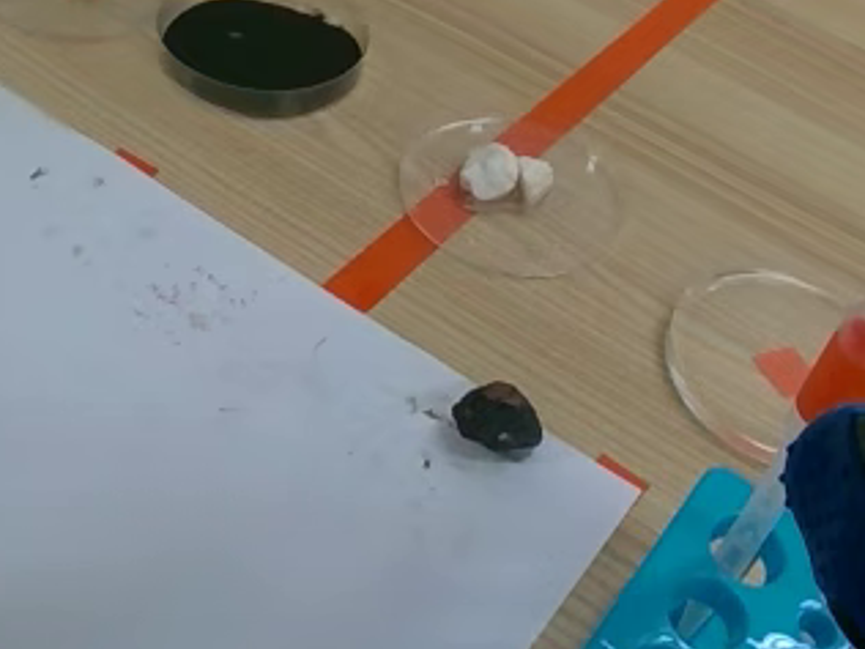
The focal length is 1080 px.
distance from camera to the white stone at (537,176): 0.419 m
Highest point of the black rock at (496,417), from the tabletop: 0.020 m
